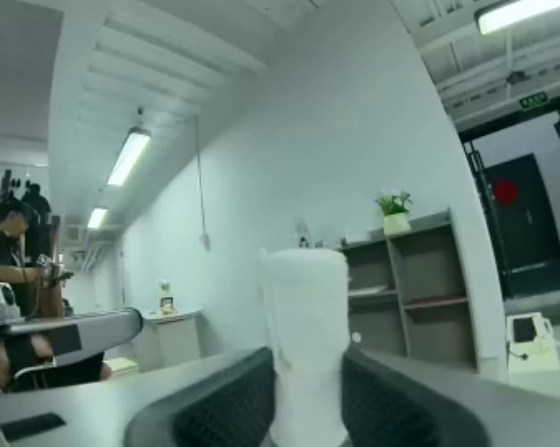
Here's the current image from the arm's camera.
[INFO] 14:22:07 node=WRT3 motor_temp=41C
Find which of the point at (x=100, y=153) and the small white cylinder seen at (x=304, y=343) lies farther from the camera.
point at (x=100, y=153)
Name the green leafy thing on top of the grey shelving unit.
A potted plant
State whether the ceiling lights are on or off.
On
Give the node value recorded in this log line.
The node value is WRT3.
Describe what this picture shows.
A gripper's two dark jaws are around a white, roughly cylindrical object in a white-walled room with shelving, ceiling lights and a person working at the left.
